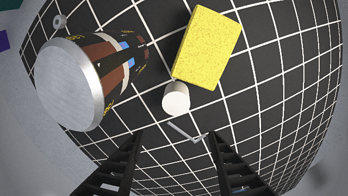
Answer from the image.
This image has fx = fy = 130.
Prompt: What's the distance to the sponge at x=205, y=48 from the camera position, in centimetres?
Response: about 13.2 centimetres

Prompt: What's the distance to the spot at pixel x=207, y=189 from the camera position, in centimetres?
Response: about 34.3 centimetres

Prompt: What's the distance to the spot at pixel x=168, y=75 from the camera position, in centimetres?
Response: about 18.1 centimetres

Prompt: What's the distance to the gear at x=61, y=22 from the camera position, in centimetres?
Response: about 13.0 centimetres

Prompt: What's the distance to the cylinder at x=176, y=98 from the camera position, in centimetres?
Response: about 15.9 centimetres

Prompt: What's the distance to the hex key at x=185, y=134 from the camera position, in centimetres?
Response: about 22.4 centimetres

